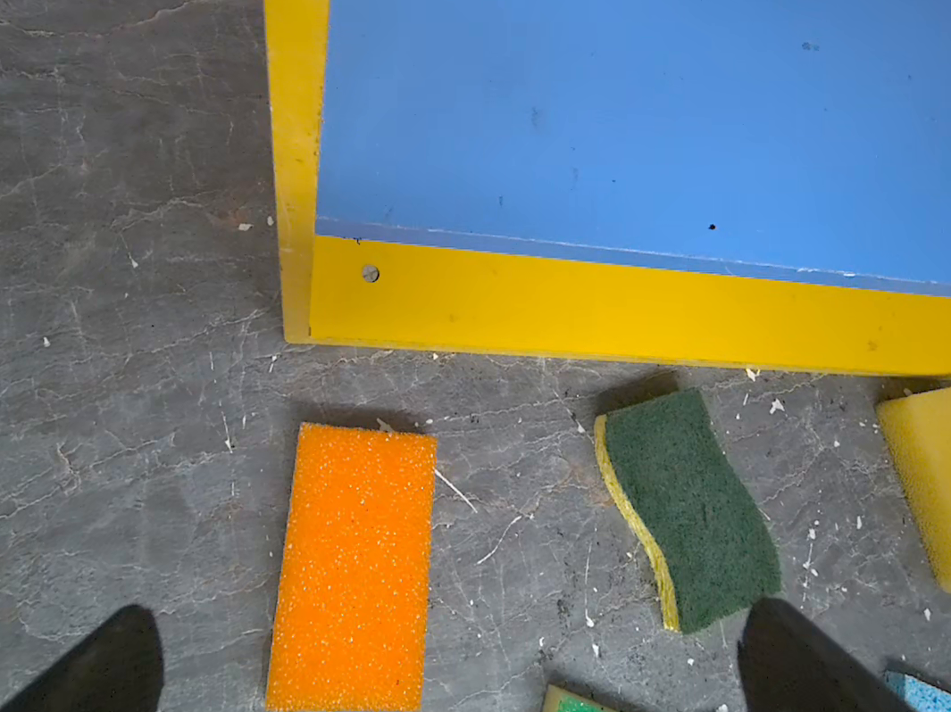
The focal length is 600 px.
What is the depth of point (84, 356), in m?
0.299
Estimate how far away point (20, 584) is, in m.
0.265
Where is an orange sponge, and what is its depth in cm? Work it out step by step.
Position in the image: (356, 558)
Opposite edges: (282, 566), (427, 581)
Span in the image = √((427 − 282)² + (581 − 566)²) = 146 px
True span ≈ 6.8 cm
Depth = focal length × true span / span in the image = 600 × 6.8 / 146 = 27.9 cm
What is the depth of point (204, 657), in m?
0.272
